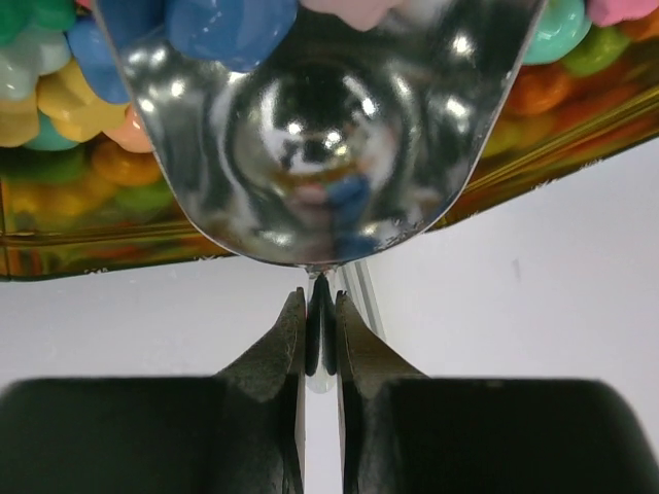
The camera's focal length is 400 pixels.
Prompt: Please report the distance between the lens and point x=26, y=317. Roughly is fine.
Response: Approximately 34 centimeters.

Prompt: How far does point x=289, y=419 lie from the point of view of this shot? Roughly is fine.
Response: Depth: 7 centimeters.

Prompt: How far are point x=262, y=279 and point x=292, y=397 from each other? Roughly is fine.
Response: Looks like 41 centimeters.

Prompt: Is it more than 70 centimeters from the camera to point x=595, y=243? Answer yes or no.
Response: no

